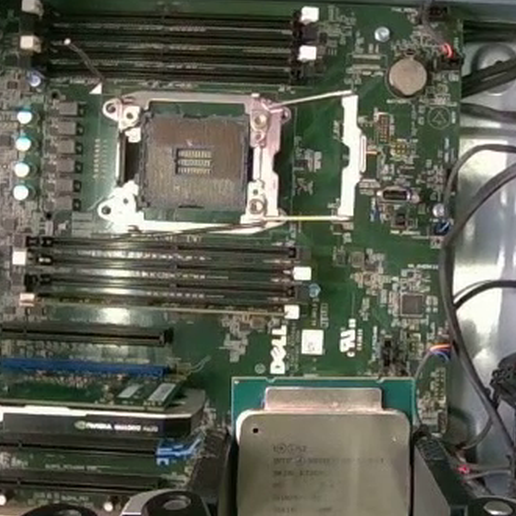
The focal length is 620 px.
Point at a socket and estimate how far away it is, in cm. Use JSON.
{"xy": [196, 155], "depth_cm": 33.7}
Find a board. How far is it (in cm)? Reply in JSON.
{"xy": [385, 282], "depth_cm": 33.7}
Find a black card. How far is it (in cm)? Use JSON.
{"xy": [88, 430], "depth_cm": 27.1}
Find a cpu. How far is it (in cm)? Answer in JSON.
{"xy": [322, 491], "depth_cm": 15.1}
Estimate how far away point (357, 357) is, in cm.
33.7
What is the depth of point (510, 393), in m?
0.25
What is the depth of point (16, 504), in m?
0.33
